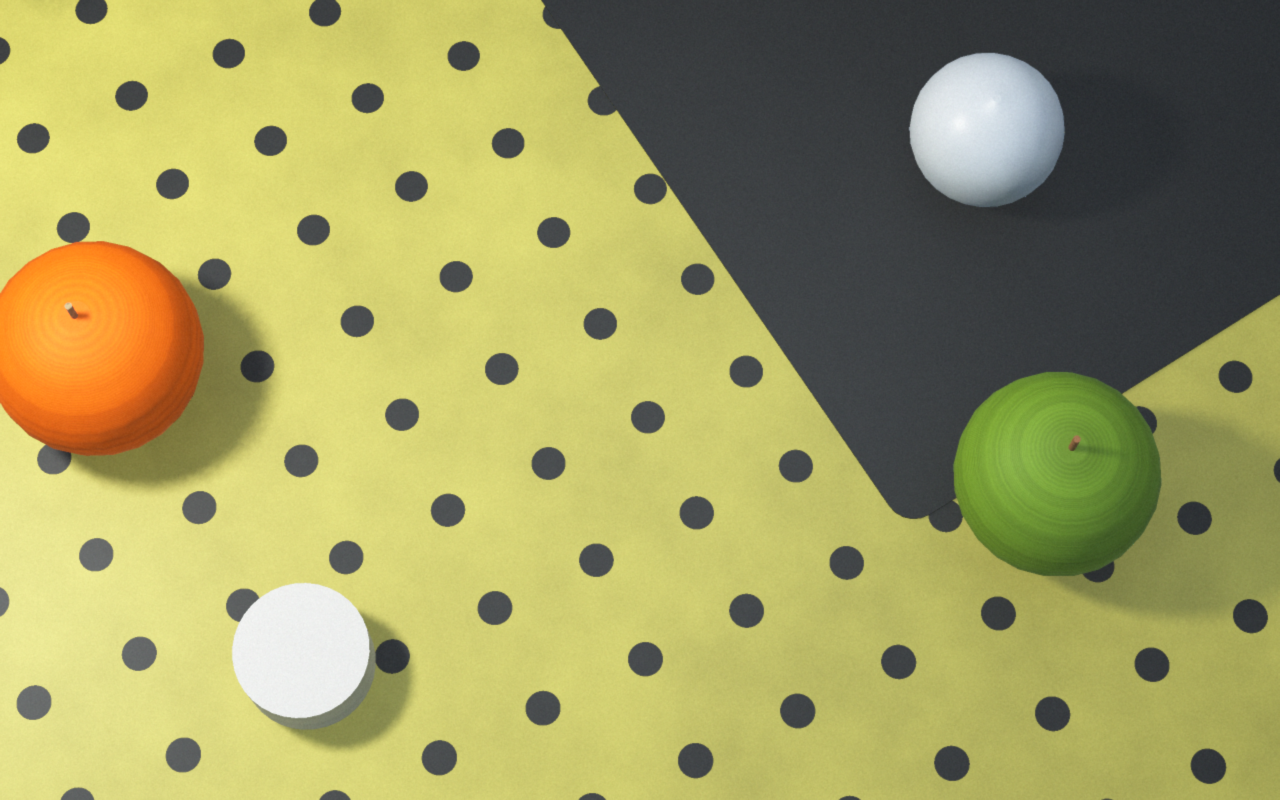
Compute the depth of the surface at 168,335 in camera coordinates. About 89.6 centimetres.
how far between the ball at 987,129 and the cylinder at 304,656 Roughly 30.7 centimetres.
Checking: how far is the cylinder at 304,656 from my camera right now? The depth is 89.7 centimetres.
